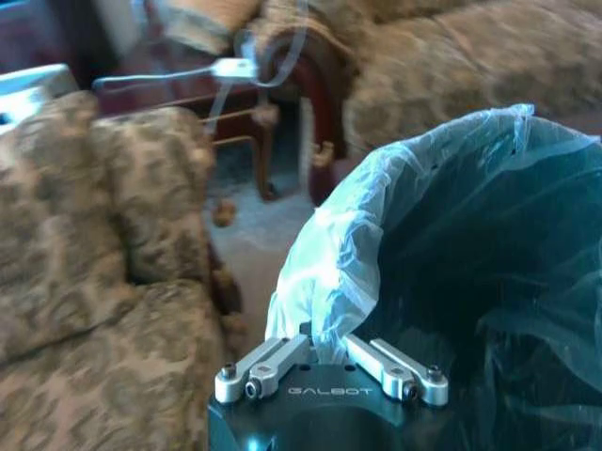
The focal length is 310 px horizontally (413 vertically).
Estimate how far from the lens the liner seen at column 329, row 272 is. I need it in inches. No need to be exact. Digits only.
7

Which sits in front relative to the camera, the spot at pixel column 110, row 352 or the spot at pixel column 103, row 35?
spot at pixel column 110, row 352

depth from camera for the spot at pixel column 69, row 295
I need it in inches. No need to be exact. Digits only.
27

